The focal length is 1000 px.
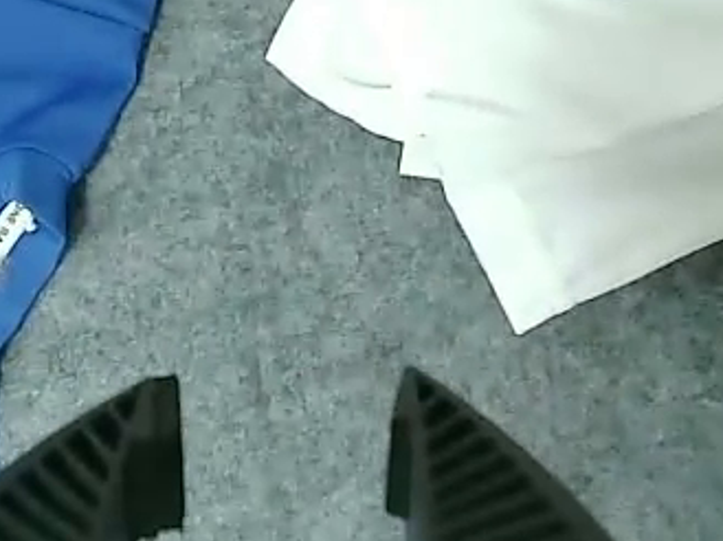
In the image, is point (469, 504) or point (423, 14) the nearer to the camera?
point (469, 504)

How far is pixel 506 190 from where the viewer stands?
0.285 metres

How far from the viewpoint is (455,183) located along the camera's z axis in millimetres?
286

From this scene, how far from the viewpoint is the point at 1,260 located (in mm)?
288

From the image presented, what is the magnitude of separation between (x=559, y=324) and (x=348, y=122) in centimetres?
8.1

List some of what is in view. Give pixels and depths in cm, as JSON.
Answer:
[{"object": "white shirt", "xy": [638, 16], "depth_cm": 28.3}]

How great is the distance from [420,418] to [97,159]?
0.646ft

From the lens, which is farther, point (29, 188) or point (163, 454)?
point (29, 188)

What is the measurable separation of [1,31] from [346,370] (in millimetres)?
141

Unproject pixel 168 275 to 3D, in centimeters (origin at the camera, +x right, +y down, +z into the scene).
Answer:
(-5.6, 0.2, 29.0)

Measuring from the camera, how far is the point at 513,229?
28.4cm

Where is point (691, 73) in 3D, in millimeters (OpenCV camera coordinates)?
(87, -53, 282)

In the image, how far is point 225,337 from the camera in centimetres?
29.0

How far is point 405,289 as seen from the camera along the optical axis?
28.8cm

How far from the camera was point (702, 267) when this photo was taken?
28.6cm

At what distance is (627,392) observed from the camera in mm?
288

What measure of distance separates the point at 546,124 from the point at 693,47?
0.042m
